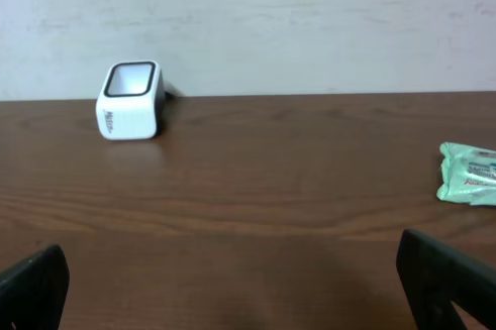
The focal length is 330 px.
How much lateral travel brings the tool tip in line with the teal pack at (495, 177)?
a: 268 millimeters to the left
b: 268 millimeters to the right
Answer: b
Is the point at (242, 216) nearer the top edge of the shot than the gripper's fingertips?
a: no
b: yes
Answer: b
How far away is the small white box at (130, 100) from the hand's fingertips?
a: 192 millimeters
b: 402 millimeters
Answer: b
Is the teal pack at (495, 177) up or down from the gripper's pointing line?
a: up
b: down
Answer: b
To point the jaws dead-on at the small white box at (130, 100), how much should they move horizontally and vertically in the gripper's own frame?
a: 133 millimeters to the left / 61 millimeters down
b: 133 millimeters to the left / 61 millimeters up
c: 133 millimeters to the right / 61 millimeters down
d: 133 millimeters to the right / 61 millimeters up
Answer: a
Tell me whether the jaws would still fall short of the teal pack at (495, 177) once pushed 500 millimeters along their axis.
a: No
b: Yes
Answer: a
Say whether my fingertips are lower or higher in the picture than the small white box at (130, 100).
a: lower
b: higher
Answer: a
